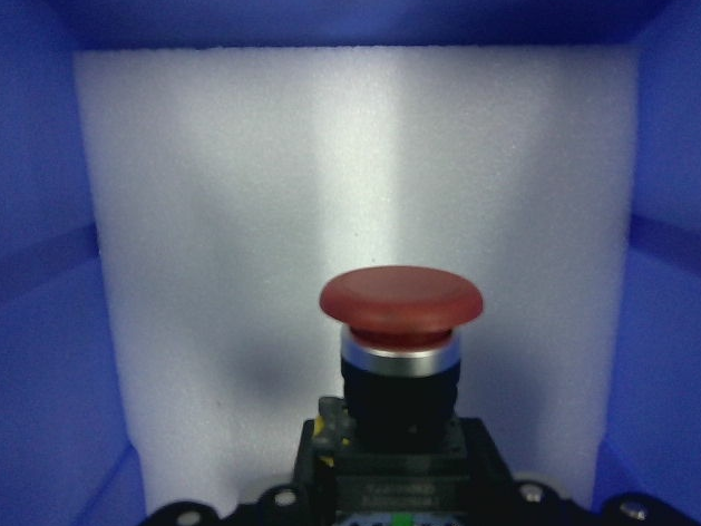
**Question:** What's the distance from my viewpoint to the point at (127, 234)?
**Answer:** ~17 cm.

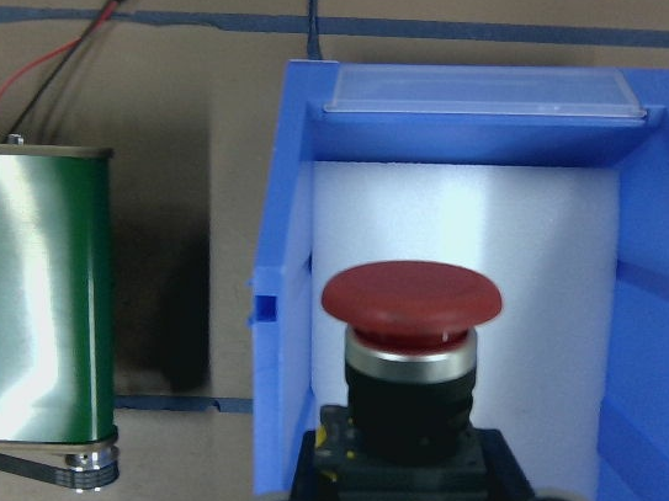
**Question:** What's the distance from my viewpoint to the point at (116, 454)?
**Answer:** ~32 cm.

